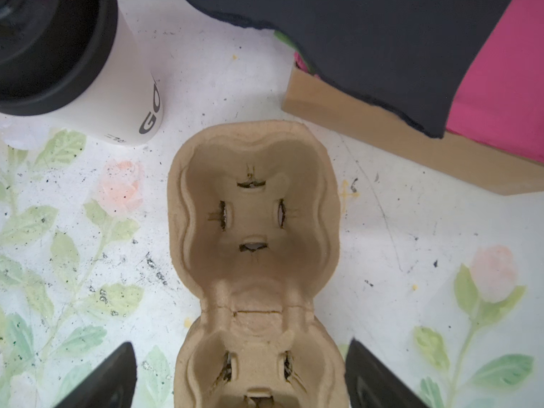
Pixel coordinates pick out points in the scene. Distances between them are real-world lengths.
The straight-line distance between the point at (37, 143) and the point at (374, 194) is 30.5 cm.
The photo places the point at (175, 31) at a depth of 21.5 cm.
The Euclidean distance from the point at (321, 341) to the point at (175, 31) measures 26.1 cm.
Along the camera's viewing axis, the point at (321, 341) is 14.5 cm out.
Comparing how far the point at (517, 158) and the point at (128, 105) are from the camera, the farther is the point at (517, 158).
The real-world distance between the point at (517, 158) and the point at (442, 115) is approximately 5.5 cm.
